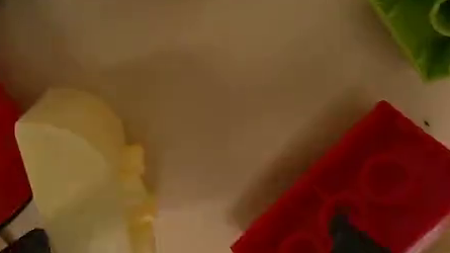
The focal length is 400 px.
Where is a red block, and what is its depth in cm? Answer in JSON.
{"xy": [368, 207], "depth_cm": 10.6}
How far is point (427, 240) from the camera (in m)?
0.101
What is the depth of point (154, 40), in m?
0.114
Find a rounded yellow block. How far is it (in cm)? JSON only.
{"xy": [77, 187], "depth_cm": 9.3}
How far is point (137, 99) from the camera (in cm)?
11.8
